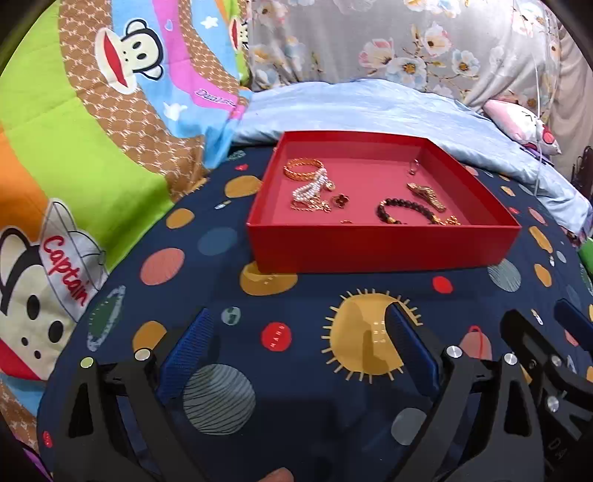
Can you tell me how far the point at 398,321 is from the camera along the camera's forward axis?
92mm

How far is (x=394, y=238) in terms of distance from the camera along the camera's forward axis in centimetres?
14.9

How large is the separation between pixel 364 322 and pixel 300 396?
65mm

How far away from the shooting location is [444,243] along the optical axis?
148 mm

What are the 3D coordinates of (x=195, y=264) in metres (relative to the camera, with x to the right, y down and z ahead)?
(-0.093, 0.021, 0.193)

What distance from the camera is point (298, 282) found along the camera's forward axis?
0.174 metres

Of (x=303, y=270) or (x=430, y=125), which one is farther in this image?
(x=430, y=125)

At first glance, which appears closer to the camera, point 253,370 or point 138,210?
point 253,370

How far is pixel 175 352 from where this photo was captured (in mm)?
68

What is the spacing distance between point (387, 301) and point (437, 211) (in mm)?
151

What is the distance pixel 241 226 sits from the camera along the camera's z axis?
230 mm

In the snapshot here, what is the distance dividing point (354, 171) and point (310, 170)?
0.063 meters

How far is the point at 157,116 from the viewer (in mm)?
314

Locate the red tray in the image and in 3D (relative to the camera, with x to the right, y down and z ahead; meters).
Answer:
(382, 248), at (0.062, 0.005, 0.158)

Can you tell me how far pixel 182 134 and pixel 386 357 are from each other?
1.469ft

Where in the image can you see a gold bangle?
(303,169)

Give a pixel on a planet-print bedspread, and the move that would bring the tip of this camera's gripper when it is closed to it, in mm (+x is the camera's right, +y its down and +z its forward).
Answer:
(230, 282), offset (-53, -2, 47)

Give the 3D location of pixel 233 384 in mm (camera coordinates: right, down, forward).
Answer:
(-39, 88, 117)

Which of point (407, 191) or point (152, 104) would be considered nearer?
point (407, 191)

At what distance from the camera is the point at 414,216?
0.229 meters
